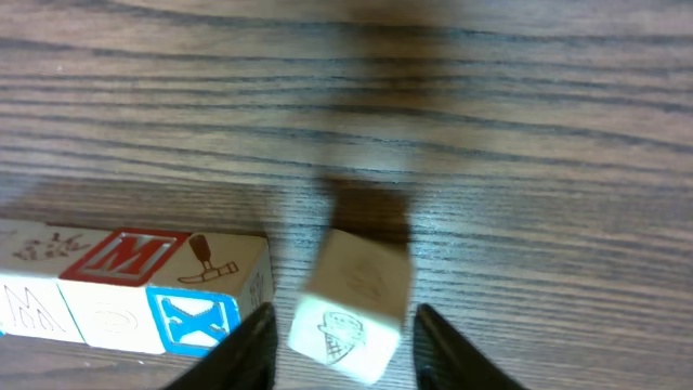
Q: Alignment to the white ice-cream block at 350,315, two components please: lateral and vertical. Give it in cm.
A: right by 0.2 and up by 0.2
